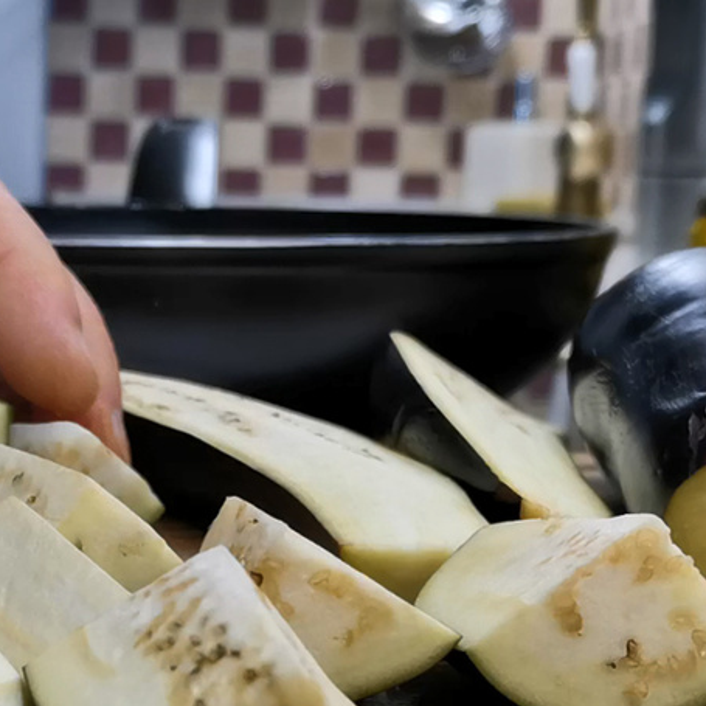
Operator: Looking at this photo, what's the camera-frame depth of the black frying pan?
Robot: ~88.2cm.
